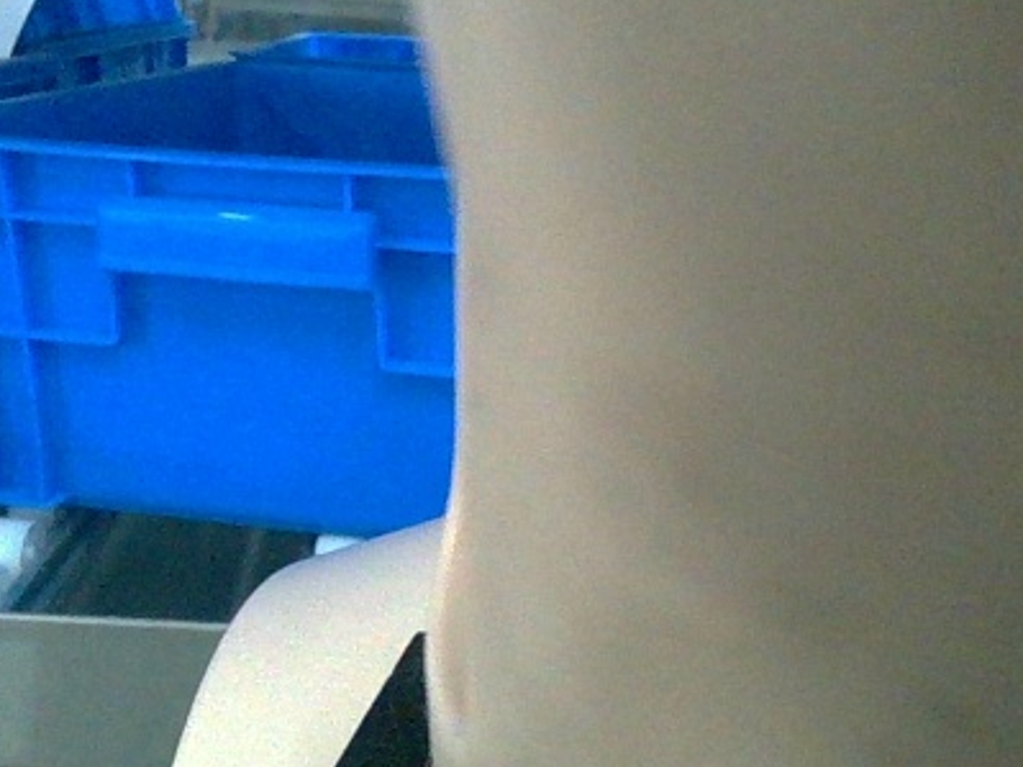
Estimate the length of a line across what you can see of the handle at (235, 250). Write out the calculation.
Physical span ≈ 2.6 cm
Edges: (233, 280), (239, 206)
Span in pixels = sqrt((239 - 233)^2 + (280 - 206)^2) = 74 px
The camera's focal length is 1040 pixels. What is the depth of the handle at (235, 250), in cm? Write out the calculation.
Distance = focal length * physical span / span in pixels = 1040 * 2.6 / 74 = 36.5 cm
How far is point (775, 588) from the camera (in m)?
0.051
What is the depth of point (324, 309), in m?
0.378
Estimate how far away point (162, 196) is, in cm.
37.8
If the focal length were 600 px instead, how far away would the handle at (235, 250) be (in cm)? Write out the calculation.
Distance = focal length * physical span / span in pixels = 600 * 2.6 / 74 = 21.1 cm
